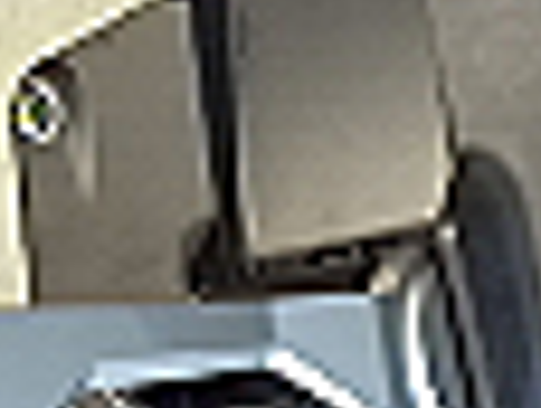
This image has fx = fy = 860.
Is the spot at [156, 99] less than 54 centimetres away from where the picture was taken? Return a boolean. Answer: False
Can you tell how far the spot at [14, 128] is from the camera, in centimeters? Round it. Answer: Roughly 77 centimetres.
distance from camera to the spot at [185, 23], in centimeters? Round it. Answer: Roughly 67 centimetres.
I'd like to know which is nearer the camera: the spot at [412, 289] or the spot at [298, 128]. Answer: The spot at [412, 289].
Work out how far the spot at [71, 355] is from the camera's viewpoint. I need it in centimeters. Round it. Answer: Roughly 28 centimetres.
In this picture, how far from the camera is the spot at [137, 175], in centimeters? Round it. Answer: Roughly 69 centimetres.
